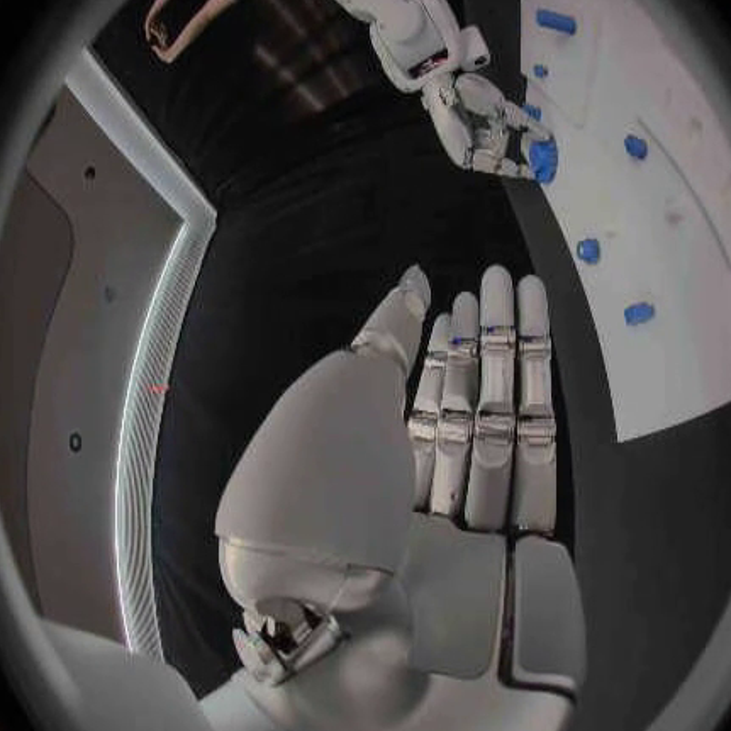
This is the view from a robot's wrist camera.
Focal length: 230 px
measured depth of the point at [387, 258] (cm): 74
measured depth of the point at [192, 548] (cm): 71
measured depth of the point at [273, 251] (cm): 101
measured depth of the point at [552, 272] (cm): 25
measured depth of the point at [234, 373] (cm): 86
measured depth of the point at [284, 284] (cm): 91
